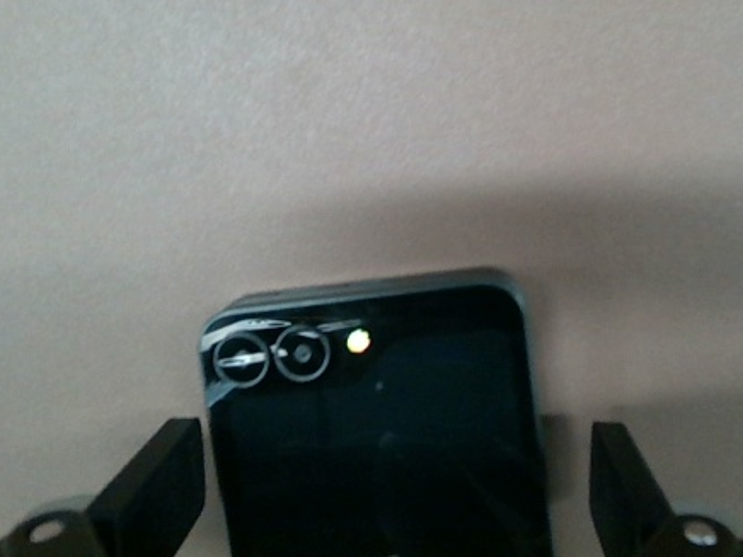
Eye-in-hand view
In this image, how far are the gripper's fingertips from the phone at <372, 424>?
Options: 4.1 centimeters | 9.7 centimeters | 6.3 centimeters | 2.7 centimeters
2.7 centimeters
